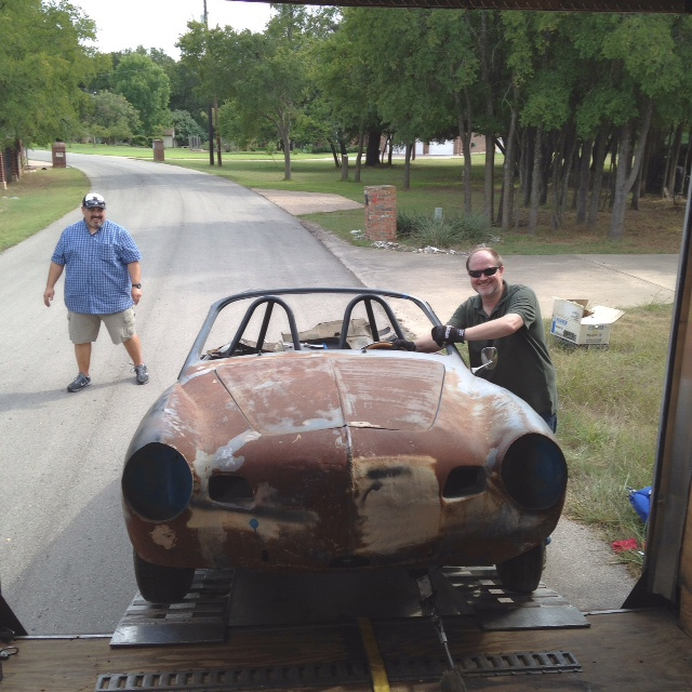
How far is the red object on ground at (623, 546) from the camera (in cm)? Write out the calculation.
Opposite edges: (611, 547), (638, 543)
Physical size ≈ 15.1 cm
Size in the image = √((638 - 611)² + (547 - 543)²) = 27 px
Focal length ≈ 820 px
Distance = focal length × physical size / size in the image = 820 × 15.1 / 27 = 458.6 cm
